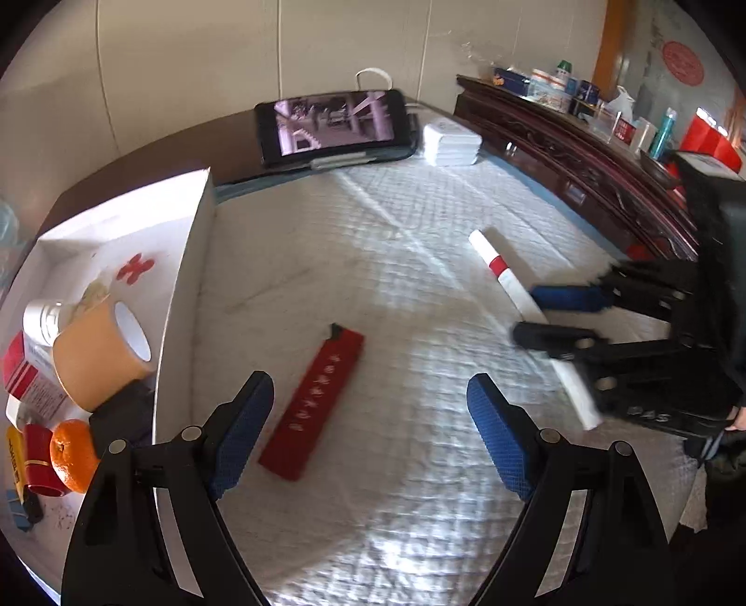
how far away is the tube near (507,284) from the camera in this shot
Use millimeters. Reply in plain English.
Its depth is about 180 millimeters.
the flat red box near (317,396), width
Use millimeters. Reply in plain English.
Approximately 19 millimeters.
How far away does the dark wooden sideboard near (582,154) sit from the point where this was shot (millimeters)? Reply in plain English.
That's 450 millimeters.
